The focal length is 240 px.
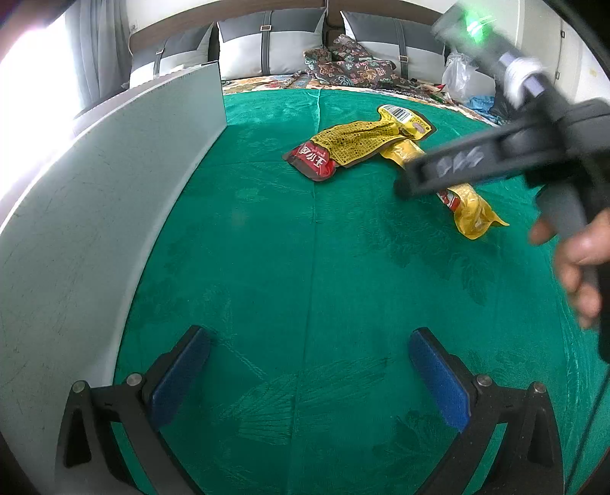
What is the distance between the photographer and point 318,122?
271 millimetres

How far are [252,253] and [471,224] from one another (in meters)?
0.155

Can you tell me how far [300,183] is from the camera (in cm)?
18.4

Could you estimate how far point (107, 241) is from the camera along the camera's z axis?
100mm

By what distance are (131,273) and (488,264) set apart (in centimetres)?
24.9

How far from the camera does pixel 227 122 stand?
0.921 feet

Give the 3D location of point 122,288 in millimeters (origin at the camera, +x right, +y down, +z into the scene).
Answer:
(-115, 17, 112)

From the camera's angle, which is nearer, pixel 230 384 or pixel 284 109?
pixel 230 384

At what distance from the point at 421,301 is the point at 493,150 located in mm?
90

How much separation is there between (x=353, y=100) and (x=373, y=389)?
438 millimetres

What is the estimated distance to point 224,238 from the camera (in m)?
0.148

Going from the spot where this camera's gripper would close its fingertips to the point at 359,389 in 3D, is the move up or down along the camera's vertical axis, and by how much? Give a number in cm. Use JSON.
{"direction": "down", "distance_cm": 2.4}

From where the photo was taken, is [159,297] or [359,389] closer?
[359,389]

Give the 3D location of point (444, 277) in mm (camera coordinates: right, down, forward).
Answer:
(87, 10, 133)

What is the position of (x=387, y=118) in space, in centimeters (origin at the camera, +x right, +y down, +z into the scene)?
(8.5, -15.5, 21.1)

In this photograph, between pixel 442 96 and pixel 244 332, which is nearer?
pixel 244 332

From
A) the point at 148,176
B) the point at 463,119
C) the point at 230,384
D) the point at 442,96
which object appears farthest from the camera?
the point at 442,96

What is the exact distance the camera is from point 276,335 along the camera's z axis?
0.111 metres

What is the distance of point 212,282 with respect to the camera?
12.8cm

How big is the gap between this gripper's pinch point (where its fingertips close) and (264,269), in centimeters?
4.0

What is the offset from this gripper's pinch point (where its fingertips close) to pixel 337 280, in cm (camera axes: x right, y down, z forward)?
(1.7, -2.4, 0.1)

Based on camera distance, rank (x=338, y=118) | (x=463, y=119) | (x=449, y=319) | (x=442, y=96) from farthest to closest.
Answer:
(x=442, y=96)
(x=463, y=119)
(x=338, y=118)
(x=449, y=319)

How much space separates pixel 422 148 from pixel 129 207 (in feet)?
0.991

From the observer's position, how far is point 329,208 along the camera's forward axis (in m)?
0.166

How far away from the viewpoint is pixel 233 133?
25.3 cm

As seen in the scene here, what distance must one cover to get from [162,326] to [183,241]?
0.062m

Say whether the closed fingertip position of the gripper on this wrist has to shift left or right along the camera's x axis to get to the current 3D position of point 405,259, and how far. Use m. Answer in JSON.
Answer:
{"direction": "right", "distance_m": 0.061}
